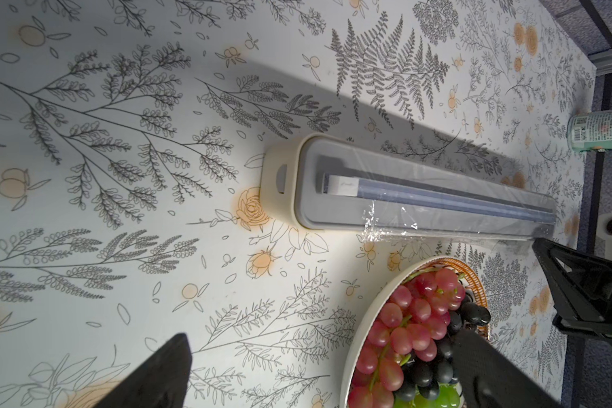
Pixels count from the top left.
Question: The plastic wrap located at (391, 225) closer than 60 millimetres to the fingertips? Reply YES or NO.
Answer: NO.

